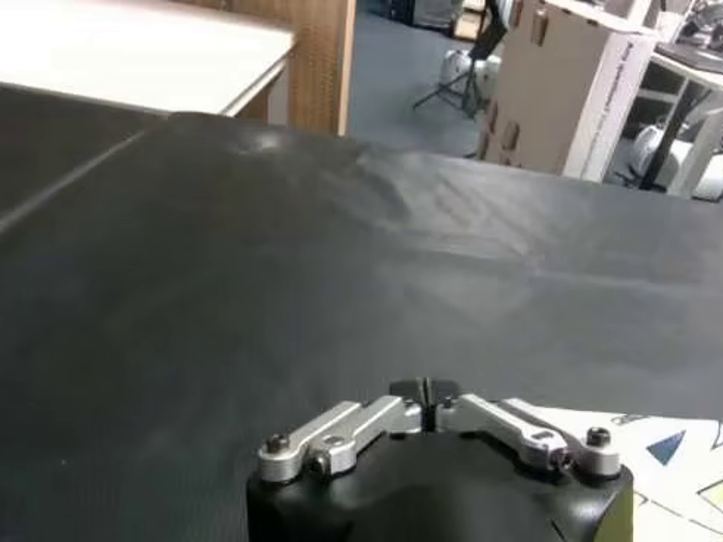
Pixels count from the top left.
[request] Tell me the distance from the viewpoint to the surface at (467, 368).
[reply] 0.269m.
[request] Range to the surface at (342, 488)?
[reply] 0.149m.
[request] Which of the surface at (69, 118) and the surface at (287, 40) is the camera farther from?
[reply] The surface at (287, 40).
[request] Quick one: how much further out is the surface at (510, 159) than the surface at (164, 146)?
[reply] 1.047m.
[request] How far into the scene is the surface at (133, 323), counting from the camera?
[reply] 0.269m.
